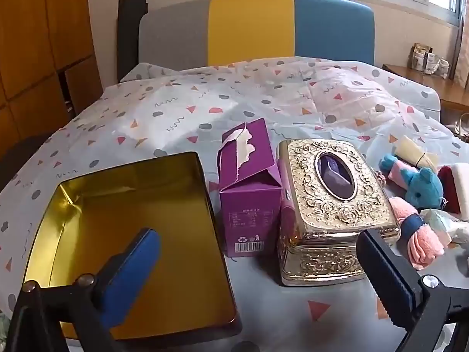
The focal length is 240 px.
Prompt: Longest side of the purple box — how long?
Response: 16.0 cm.

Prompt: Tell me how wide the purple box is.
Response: 5.8 cm.

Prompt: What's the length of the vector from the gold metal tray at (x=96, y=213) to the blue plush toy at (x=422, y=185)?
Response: 54.3 cm.

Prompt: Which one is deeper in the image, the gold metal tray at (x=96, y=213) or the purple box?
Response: The gold metal tray.

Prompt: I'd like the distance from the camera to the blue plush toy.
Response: 31.1 cm.

